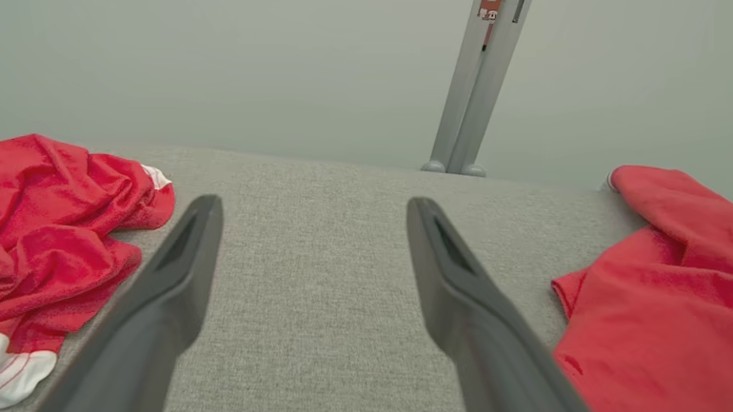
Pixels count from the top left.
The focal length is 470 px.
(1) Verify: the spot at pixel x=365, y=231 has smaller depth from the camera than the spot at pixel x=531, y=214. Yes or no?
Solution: yes
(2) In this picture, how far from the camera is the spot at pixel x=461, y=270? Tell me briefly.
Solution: The spot at pixel x=461, y=270 sits about 0.086m away.
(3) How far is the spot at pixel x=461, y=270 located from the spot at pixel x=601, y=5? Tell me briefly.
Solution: Straight line: 0.709m.
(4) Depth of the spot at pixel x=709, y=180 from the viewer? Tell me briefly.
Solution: About 0.831m from the camera.
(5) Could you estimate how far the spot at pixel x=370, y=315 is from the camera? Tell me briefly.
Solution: 0.262m.
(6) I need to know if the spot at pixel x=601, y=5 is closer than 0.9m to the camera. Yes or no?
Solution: yes
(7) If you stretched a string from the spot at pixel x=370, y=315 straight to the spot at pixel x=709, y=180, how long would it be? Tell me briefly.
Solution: ~0.802m
